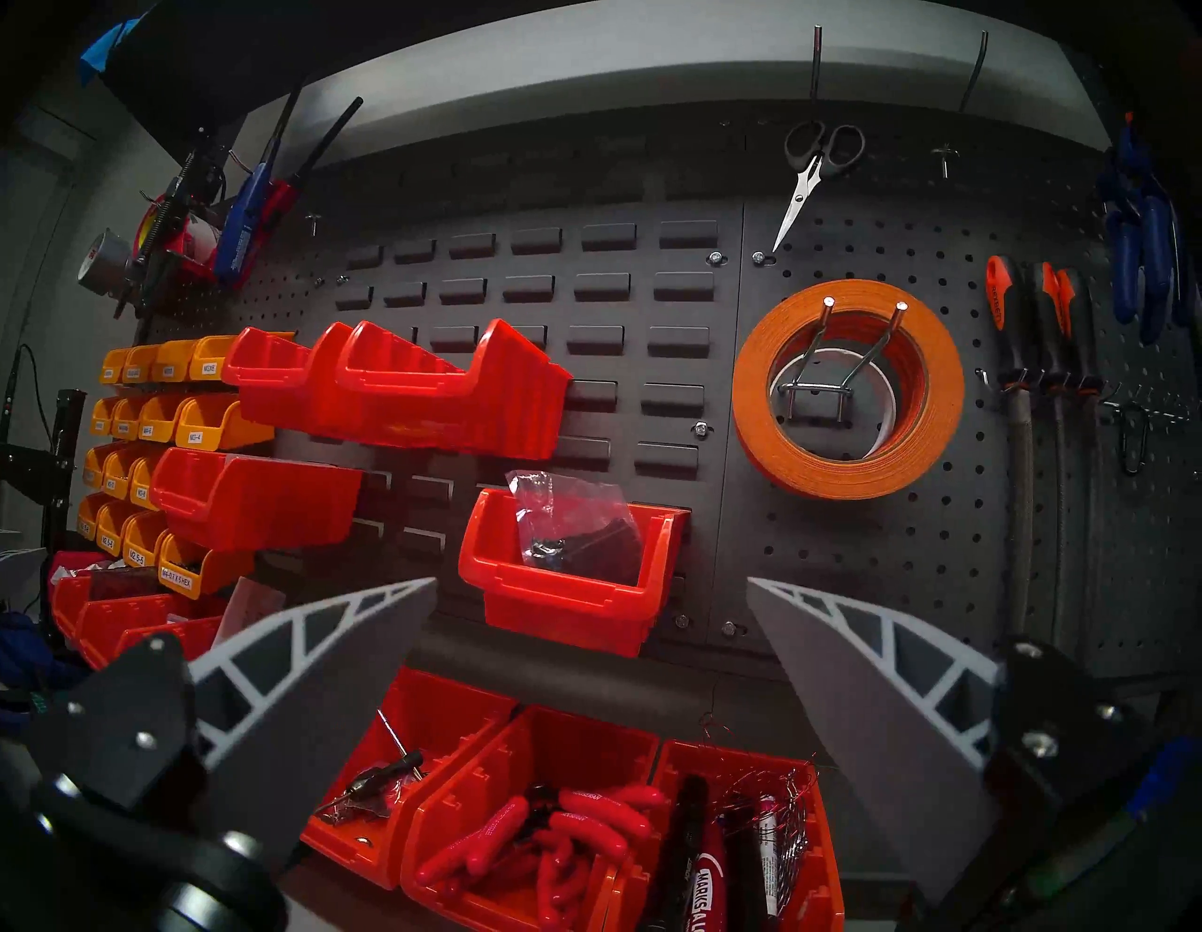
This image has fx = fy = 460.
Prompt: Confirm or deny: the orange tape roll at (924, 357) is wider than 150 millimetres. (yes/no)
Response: no

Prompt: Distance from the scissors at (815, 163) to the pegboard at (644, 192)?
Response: roughly 156 millimetres

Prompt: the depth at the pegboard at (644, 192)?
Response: roughly 409 millimetres

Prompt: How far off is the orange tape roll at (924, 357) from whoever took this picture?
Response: roughly 211 millimetres

